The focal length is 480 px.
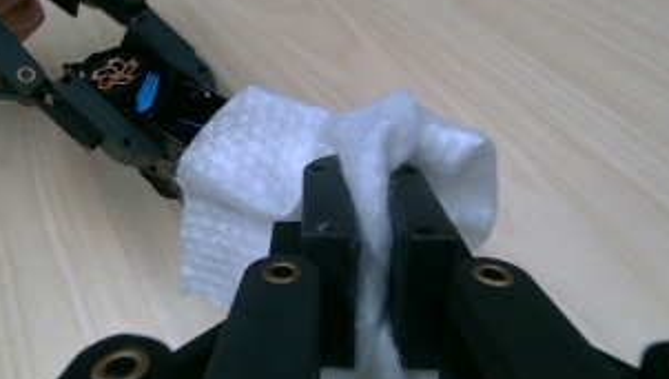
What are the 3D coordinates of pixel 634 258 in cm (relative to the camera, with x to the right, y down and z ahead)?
(10.7, 2.4, 17.8)

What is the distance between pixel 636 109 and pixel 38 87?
0.238m

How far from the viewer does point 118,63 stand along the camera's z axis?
165mm

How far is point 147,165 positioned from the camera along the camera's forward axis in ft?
0.544

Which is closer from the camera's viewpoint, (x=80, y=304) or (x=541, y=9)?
(x=80, y=304)

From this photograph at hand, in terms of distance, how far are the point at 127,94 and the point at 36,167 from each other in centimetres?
10.2

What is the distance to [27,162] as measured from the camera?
0.749ft

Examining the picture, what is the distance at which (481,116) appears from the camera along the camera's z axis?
0.222 m

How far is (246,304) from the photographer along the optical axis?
63 mm

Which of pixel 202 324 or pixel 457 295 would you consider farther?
pixel 202 324

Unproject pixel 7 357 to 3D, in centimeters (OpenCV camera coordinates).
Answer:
(-12.1, 6.2, 17.4)

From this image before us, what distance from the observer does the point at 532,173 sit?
0.202m

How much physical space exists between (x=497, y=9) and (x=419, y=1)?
0.142 ft

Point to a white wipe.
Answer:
(264,169)

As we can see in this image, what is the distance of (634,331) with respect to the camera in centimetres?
16.5

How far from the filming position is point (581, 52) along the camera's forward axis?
0.240 meters

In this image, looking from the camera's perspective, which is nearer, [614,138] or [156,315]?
[156,315]

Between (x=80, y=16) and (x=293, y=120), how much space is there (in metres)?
0.252
